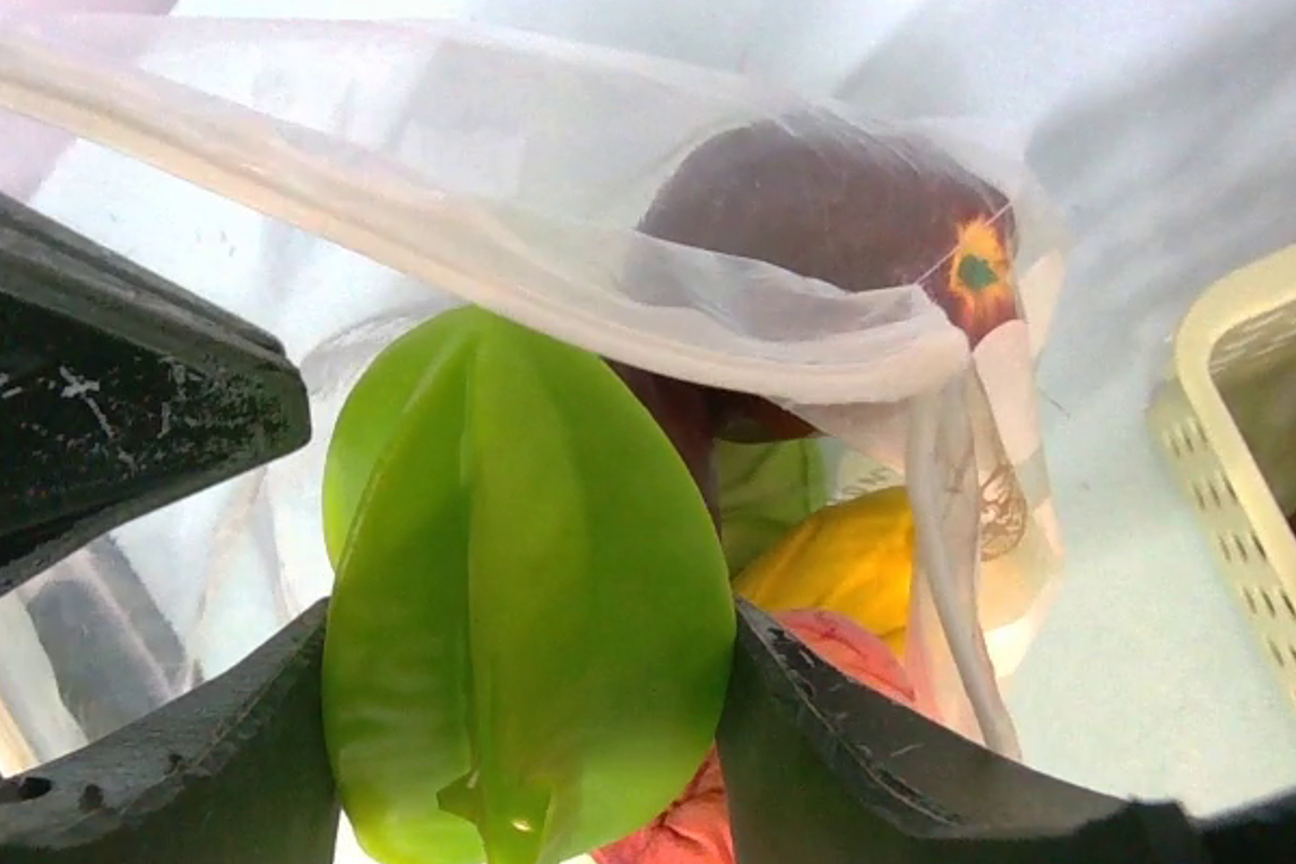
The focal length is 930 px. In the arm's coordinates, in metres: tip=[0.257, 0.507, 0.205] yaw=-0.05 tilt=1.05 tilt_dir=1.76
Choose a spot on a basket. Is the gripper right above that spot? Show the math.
Basket: pixel (1247, 465)
Going straight down, the gripper lands at: (535, 618)
Offset right in the picture ≈ 0.124 m
Offset up in the picture ≈ 0.032 m
Picture right, in the arm's axes = (cos(yaw), sin(yaw)) = (cos(-0.05), sin(-0.05)) = (0.999, -0.050)
Picture up, in the arm's axes = (-sin(yaw), cos(yaw)) = (0.050, 0.999)
Move = offset right * picture right + offset up * picture up = 0.124 * (0.999, -0.050) + 0.032 * (0.050, 0.999) = (0.125, 0.026) m
Goal = tip + move = (0.257, 0.507) + (0.125, 0.026) = (0.382, 0.533) m
Length of the move = sqrt(0.125^2 + 0.026^2) = 0.128 m
Lined up (within 0.02 m)? 0.128 >= 0.02, so no
